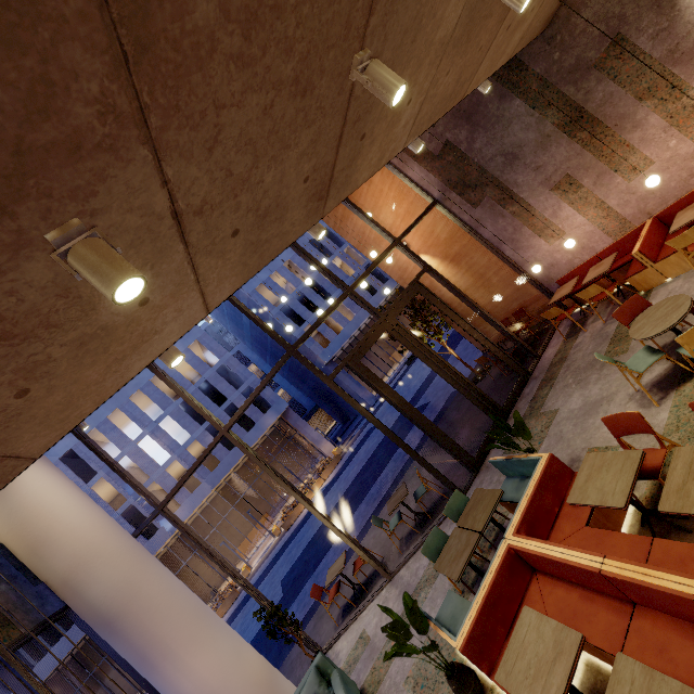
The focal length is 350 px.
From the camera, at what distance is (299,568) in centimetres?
1478

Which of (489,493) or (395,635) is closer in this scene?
(395,635)

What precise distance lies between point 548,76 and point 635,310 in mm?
4591

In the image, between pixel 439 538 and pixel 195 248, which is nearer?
pixel 195 248

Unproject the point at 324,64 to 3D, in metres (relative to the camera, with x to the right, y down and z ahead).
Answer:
(-0.13, -1.59, 1.95)

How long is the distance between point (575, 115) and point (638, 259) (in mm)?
2943

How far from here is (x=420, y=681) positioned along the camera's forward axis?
4.64 meters

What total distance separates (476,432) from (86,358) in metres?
8.42

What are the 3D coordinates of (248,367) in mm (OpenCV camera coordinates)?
(-15997, 3270, 56562)

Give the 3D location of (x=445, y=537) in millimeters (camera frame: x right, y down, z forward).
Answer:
(1487, 2884, 5258)

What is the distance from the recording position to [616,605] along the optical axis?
2883mm

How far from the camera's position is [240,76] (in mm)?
1548

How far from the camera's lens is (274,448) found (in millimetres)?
36562

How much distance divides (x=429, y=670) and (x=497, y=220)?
30.0ft

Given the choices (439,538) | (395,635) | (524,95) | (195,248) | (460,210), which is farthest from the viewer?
(460,210)

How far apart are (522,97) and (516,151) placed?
1011mm

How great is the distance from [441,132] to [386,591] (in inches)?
400

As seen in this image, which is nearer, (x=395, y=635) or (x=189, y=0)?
(x=189, y=0)

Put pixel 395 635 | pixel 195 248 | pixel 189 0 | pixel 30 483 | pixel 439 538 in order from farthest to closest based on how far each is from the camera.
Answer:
pixel 30 483, pixel 439 538, pixel 395 635, pixel 195 248, pixel 189 0

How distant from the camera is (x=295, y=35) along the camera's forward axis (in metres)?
1.64

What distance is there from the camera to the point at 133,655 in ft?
17.9

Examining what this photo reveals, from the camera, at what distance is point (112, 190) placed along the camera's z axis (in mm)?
1422

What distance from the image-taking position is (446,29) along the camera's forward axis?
9.48ft
